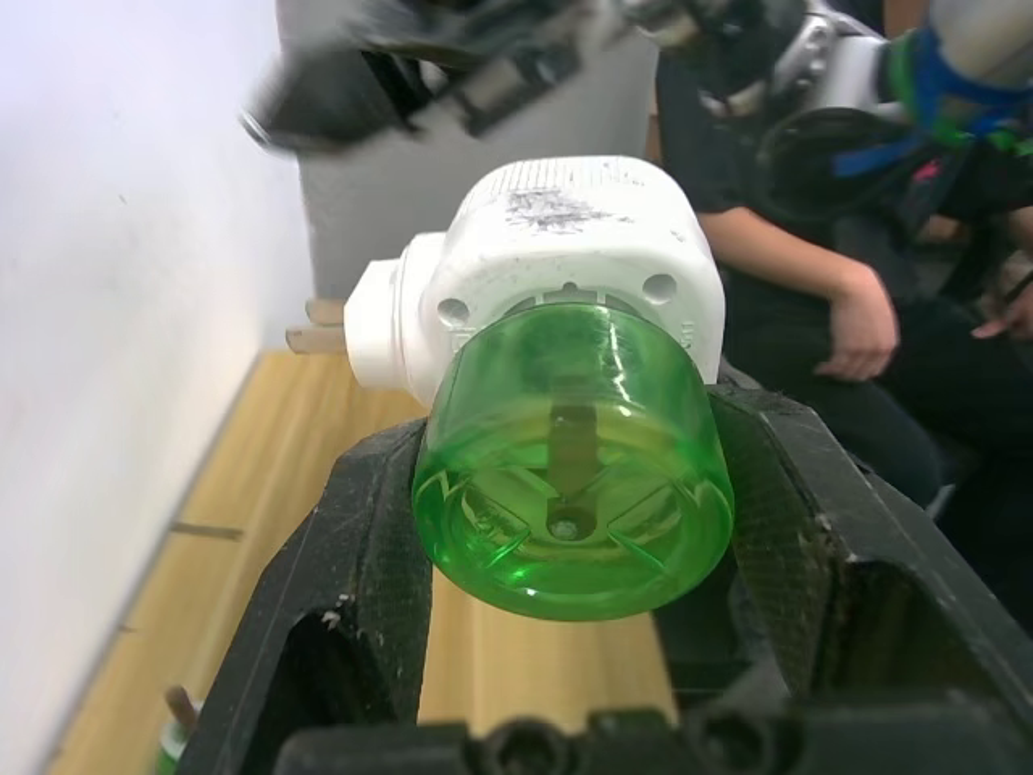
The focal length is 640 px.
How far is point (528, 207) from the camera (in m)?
0.105
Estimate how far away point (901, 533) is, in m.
0.063
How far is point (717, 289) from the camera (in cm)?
10.3
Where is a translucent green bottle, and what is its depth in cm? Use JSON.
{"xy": [572, 491], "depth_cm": 8.4}
